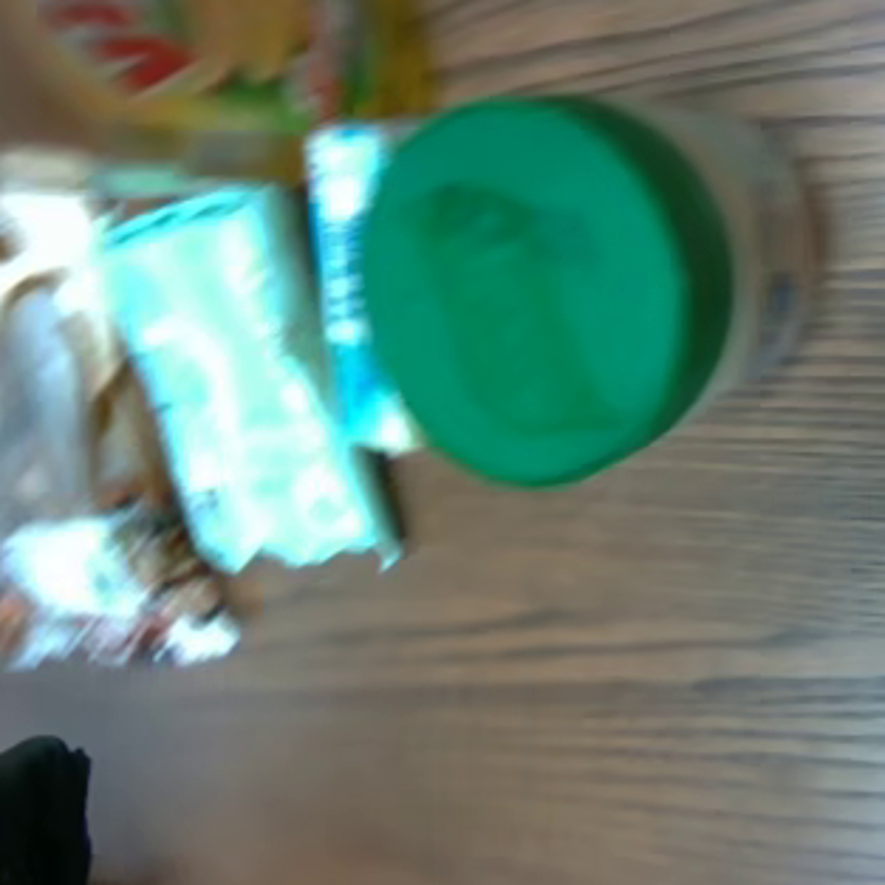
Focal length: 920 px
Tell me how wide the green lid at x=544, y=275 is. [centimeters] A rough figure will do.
Looks like 7 cm.
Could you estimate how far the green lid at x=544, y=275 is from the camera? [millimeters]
Maybe 149 mm.
